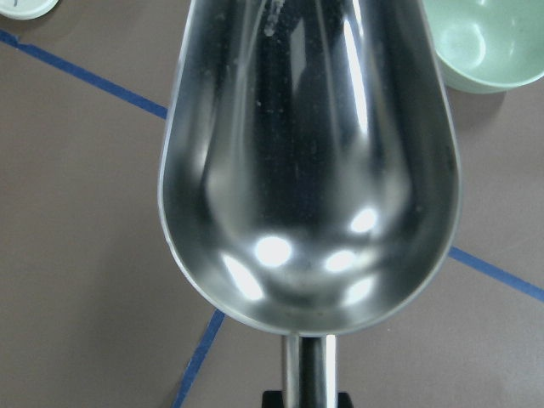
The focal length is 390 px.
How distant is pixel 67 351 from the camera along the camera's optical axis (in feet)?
1.023

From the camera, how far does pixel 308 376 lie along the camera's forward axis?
123mm

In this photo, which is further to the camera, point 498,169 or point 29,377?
point 498,169

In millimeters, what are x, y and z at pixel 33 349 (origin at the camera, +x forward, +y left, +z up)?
(310, 189, -116)

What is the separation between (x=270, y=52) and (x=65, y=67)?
24.8 centimetres

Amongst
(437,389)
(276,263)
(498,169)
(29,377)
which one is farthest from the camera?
(498,169)

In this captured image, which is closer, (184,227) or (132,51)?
(184,227)

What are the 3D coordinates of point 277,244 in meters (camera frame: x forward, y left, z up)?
(0.158, -0.002, -0.017)

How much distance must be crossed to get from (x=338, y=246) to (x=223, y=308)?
0.168ft

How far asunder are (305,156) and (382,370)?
0.241 m

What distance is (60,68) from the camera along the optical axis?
342 mm

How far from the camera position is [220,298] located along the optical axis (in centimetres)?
14.4

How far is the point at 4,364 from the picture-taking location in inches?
12.06

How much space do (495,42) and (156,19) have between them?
12.38 inches

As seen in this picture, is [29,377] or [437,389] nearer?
[29,377]

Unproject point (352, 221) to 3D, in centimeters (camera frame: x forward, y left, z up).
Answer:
(16.2, -3.3, -0.8)

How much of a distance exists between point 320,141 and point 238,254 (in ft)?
0.197

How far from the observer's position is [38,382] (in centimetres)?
30.7

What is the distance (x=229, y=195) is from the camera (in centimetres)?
16.5

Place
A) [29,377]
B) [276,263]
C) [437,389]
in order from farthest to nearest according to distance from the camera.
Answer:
[437,389], [29,377], [276,263]

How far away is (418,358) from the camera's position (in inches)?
13.16

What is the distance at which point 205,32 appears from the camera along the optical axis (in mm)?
180

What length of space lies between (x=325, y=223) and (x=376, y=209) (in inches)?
0.90
